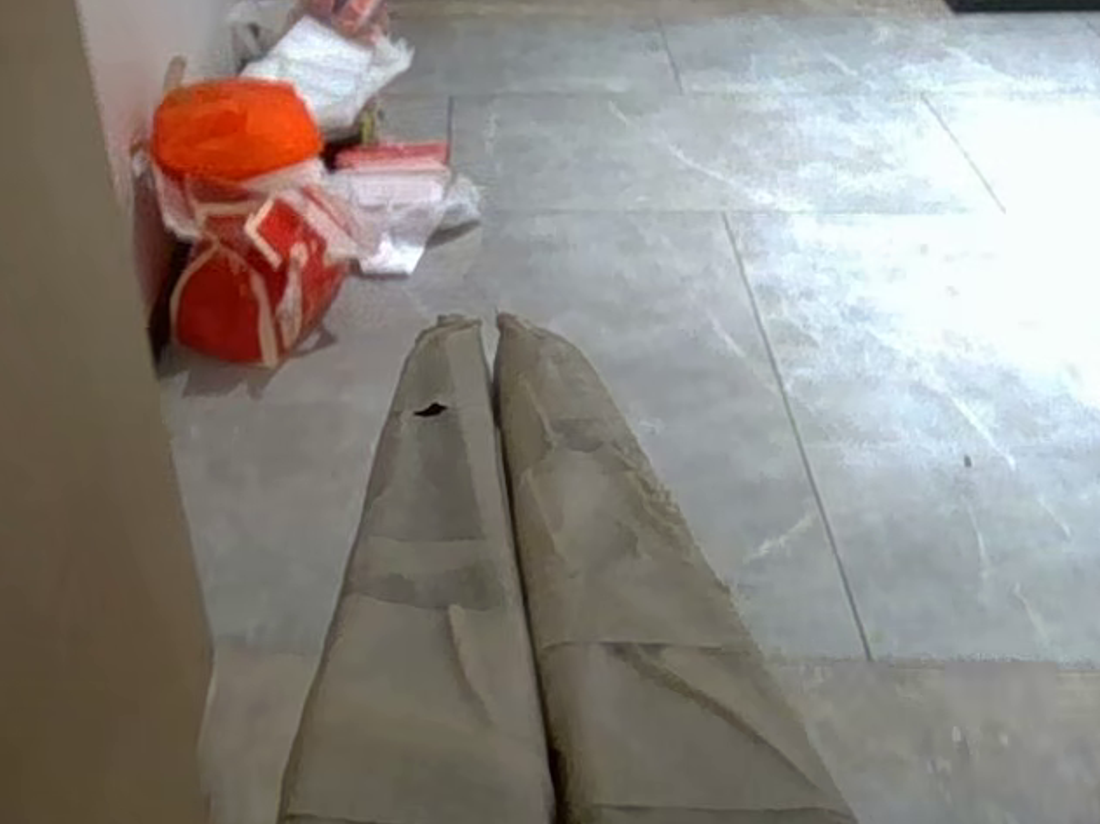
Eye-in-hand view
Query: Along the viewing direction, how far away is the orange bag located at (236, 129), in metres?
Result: Around 1.249m
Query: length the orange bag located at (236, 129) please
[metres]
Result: Around 0.181m
